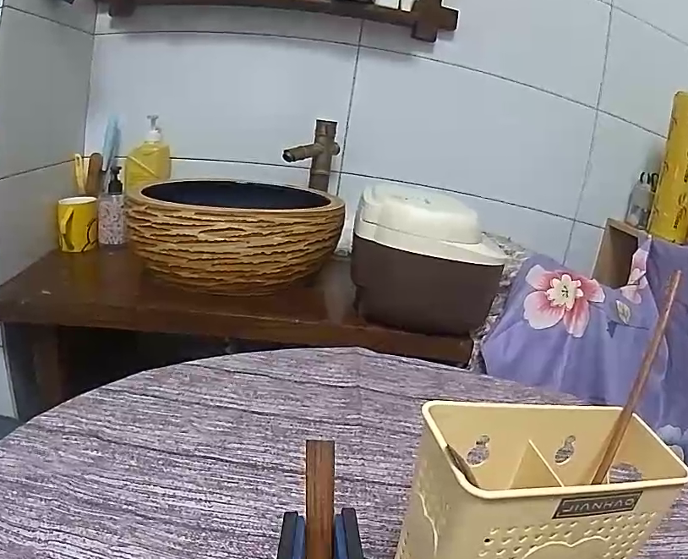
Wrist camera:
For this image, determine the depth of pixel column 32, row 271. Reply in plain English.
The depth is 83.7 cm.
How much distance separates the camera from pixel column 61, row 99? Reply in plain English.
About 91.9 cm from the camera.
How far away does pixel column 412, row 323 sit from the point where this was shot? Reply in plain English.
It's 76.6 cm away.
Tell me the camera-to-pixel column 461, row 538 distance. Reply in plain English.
19.7 cm from the camera.
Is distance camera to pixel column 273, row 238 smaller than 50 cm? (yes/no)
no
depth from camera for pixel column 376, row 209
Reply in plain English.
74.4 cm, roughly.
